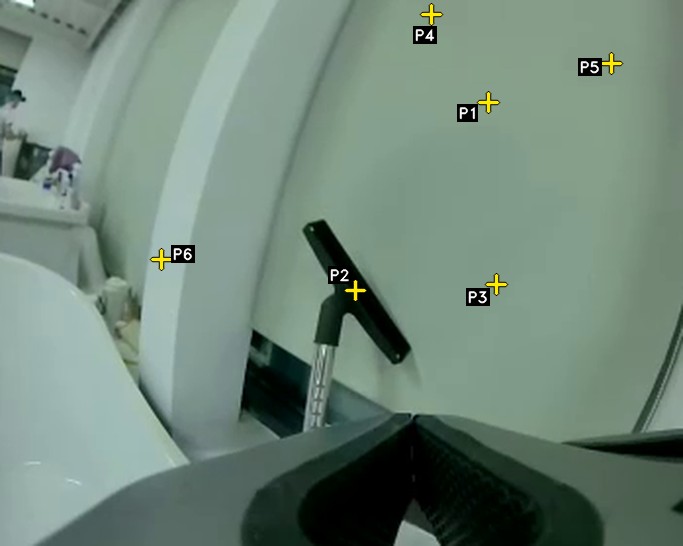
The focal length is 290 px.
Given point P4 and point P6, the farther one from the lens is point P6.
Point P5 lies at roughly 285 mm from the camera.
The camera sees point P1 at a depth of 413 mm.
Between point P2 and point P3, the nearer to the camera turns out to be point P3.
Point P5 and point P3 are 422 mm apart.
